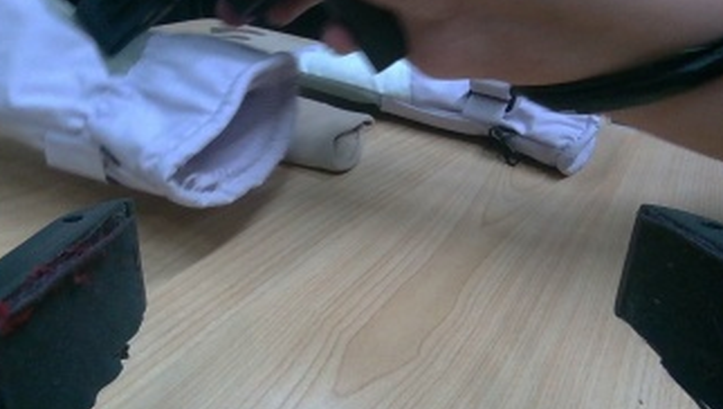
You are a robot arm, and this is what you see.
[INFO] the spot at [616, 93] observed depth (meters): 0.18
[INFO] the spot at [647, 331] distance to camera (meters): 0.08
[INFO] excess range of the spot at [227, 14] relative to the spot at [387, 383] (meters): 0.05
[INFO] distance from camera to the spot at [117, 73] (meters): 0.20
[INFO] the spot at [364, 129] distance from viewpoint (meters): 0.34
